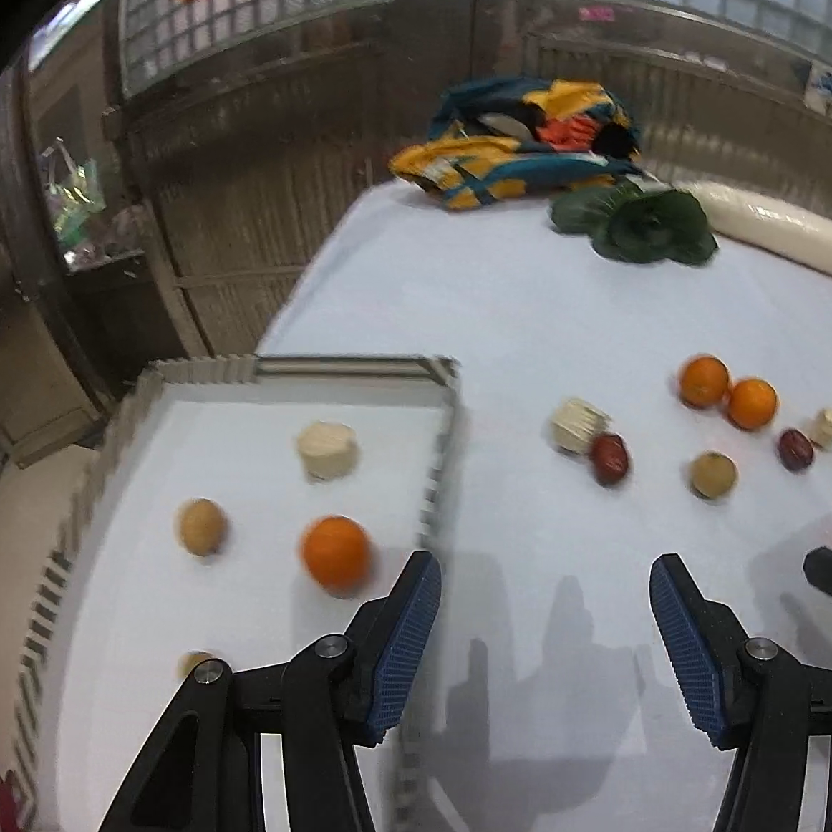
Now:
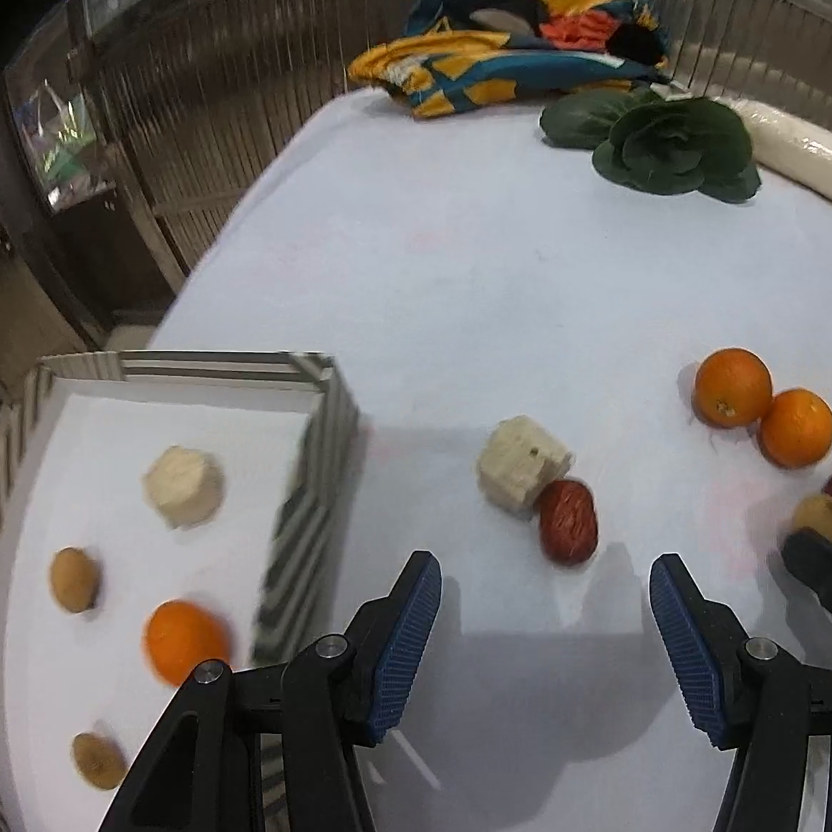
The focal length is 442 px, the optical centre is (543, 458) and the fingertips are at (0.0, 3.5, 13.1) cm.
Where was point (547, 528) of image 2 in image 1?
[599, 464]
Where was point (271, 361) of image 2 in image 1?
[404, 363]
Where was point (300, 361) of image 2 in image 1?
[432, 363]
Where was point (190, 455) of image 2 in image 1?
[334, 426]
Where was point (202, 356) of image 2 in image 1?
[340, 360]
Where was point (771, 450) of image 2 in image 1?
[736, 419]
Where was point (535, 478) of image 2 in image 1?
[592, 426]
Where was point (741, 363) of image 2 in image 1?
[709, 365]
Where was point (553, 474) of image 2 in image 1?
[601, 425]
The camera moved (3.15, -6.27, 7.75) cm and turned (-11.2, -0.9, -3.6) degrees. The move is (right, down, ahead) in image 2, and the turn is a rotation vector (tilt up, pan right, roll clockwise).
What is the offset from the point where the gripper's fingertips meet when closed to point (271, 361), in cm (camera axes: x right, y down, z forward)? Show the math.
Same point in image 1: (404, 363)
Lens distortion: too large to triangulate
Estimated depth ≈ 13.2 cm
Right of the camera ≈ -9.6 cm
Down from the camera ≈ -3.4 cm
Offset = (right, down, depth) − fingertips = (-9.6, -3.4, 13.2) − (0.0, 3.5, 13.1) = (-9.6, -6.9, 0.1) cm
Would closing now pinch that exact spot? no
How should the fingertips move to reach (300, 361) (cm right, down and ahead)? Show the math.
Same point in image 1: (432, 363)
Lens distortion: too large to triangulate
Estimated depth ≈ 13.1 cm
Right of the camera ≈ -8.2 cm
Down from the camera ≈ -3.3 cm
Offset = (right, down, depth) − fingertips = (-8.2, -3.3, 13.1) − (0.0, 3.5, 13.1) = (-8.2, -6.8, 0.0) cm
Would closing now pinch that exact spot? no
